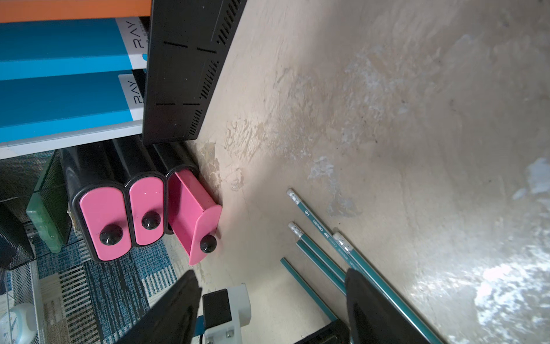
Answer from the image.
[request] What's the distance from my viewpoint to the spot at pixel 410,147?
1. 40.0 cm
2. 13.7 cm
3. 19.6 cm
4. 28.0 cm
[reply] 2.
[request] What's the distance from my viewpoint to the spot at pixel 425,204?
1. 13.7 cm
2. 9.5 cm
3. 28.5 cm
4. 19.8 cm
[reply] 1.
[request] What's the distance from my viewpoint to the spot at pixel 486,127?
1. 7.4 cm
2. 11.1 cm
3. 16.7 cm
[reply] 2.
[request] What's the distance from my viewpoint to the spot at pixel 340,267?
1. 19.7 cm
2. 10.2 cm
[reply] 1.
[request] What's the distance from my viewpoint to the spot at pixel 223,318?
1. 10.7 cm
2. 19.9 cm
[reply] 2.
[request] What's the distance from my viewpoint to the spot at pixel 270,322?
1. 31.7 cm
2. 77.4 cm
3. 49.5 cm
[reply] 1.
